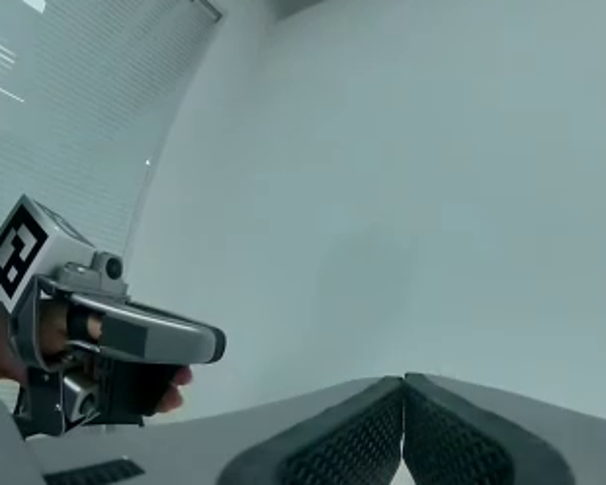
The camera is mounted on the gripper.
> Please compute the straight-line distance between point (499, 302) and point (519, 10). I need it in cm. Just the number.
96.9
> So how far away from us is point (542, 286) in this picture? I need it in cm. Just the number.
48.8
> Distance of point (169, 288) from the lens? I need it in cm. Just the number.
128.9
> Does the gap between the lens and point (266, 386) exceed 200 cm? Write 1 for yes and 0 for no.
0
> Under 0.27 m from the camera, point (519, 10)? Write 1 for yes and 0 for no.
0
